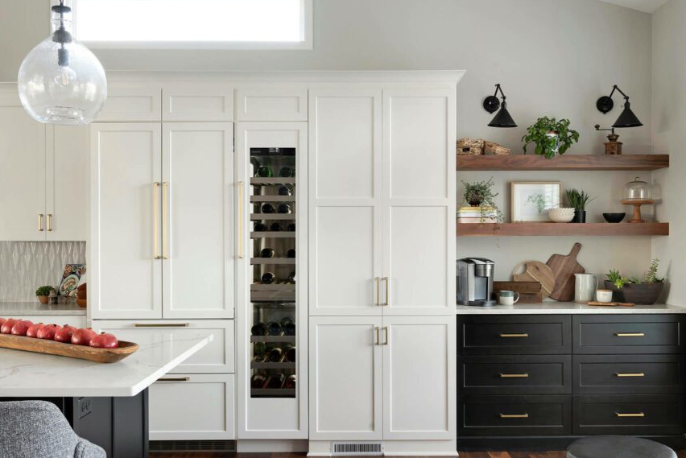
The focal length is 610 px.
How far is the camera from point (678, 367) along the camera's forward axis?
371 cm

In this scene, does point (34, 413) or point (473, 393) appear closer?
point (34, 413)

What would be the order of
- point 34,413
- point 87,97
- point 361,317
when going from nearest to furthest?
point 34,413 < point 87,97 < point 361,317

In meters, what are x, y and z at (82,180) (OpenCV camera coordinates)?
(-1.70, -0.31, 4.06)

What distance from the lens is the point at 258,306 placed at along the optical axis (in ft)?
12.3

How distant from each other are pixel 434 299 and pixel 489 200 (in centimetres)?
92

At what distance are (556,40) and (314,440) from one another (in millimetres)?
3123

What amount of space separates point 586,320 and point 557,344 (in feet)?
0.75

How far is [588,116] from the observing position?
14.0ft

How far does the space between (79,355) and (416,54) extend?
2999 mm

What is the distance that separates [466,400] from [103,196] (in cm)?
253

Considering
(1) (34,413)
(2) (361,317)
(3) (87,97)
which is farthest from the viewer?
(2) (361,317)

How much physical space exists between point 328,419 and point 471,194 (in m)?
1.72

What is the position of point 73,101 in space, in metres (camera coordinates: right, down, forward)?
(-0.92, -0.44, 2.13)

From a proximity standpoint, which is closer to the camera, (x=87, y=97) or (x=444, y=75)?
(x=87, y=97)

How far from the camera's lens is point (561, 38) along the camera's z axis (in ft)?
14.0

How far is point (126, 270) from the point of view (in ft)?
12.3

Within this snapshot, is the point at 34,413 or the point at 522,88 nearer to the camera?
the point at 34,413

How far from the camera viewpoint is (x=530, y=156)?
158 inches

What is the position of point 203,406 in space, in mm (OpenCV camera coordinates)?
(-847, 1076, 3730)

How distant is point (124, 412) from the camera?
2.48 metres

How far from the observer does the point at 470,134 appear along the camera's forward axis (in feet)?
14.0

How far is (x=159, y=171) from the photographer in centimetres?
375
